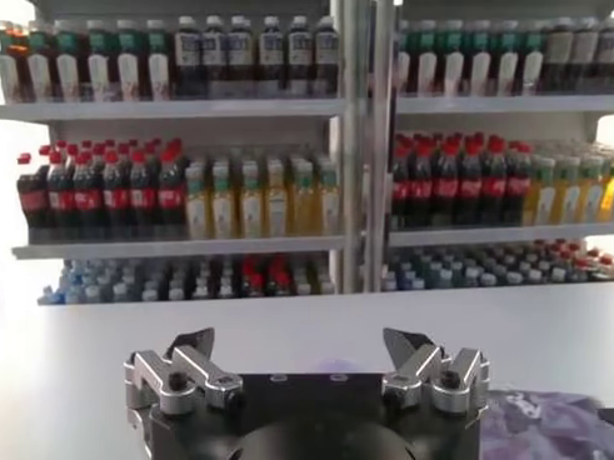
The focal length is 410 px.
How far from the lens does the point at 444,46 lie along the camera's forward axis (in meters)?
1.116

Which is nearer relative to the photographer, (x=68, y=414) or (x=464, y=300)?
(x=68, y=414)

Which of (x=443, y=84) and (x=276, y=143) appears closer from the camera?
(x=443, y=84)

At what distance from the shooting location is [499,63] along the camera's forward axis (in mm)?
1137

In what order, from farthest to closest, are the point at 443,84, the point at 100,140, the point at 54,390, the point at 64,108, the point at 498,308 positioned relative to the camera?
the point at 100,140 → the point at 443,84 → the point at 64,108 → the point at 498,308 → the point at 54,390

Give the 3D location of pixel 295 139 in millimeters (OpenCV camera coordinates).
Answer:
(-42, -312, 1419)

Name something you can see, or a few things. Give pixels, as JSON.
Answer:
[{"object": "shirt", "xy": [550, 419]}]

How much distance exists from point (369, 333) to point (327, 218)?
638 millimetres

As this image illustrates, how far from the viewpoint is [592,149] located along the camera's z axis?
136.5 cm

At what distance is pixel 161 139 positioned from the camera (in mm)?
1324

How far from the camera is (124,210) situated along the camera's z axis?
1.052 m

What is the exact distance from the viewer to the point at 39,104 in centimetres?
96.0

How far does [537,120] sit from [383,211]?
904 millimetres

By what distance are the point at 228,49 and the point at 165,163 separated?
326mm

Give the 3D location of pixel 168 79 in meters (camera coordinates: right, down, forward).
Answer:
(-0.349, -0.378, 1.008)

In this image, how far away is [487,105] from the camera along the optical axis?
1.132m

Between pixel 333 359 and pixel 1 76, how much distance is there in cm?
106.5

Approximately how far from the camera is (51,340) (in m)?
0.475
